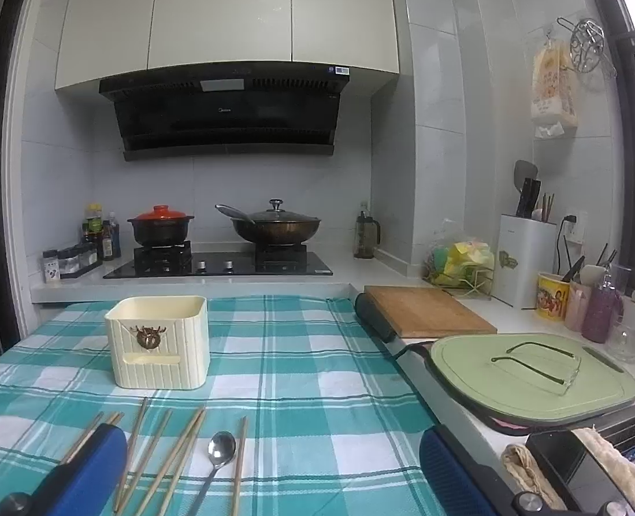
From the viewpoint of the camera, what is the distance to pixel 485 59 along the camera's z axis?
0.916m

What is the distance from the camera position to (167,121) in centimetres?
124.0

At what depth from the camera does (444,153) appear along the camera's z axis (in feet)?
3.580

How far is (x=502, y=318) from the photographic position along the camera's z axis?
2.559 feet

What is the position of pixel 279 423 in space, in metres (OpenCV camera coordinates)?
(-0.048, 0.225, 0.447)

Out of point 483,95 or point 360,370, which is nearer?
point 360,370

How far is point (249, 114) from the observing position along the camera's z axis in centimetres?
128.8

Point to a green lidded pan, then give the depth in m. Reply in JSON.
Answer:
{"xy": [533, 378], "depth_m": 0.438}

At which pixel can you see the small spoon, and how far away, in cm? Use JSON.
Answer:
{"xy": [209, 479], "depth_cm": 32.5}

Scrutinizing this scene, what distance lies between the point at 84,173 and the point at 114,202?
202 millimetres

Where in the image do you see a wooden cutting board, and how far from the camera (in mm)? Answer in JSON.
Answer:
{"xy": [423, 311], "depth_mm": 722}

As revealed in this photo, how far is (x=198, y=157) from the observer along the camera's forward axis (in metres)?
1.442

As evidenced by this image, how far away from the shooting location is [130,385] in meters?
0.493

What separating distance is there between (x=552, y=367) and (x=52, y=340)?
1.014m

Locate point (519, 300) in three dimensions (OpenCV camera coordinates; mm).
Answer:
(556, 90, 855)

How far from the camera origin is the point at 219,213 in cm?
149.8

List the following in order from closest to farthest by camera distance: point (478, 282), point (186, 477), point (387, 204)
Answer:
1. point (186, 477)
2. point (478, 282)
3. point (387, 204)

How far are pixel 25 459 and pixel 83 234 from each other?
121.5 centimetres

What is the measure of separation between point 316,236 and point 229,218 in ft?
1.276

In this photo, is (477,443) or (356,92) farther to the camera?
(356,92)
